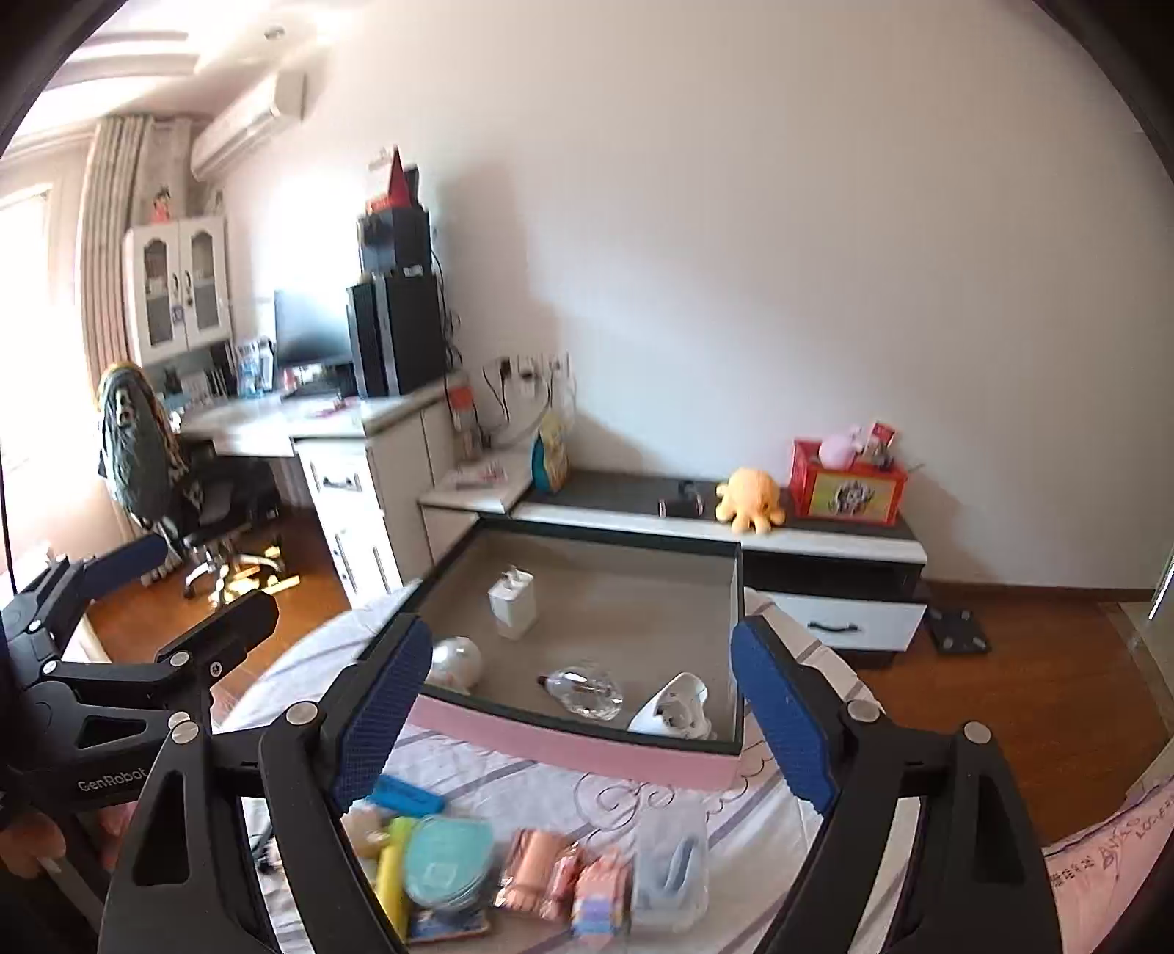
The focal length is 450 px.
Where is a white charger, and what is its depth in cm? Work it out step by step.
Pixel: (512, 602)
Edge pixels: (509, 570), (517, 640)
Span in the image = √((517 − 509)² + (640 − 570)²) = 70 px
Real span ≈ 6.3 cm
Depth = focal length × real span ÷ span in the image = 450 × 6.3 ÷ 70 = 40.5 cm
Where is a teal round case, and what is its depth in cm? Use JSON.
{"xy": [448, 856], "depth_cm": 19.0}
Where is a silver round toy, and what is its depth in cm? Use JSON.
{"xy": [457, 661], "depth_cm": 31.8}
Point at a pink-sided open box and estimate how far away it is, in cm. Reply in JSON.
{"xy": [573, 749], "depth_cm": 26.4}
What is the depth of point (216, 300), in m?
1.60
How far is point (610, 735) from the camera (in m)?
0.25
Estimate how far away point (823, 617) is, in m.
1.08
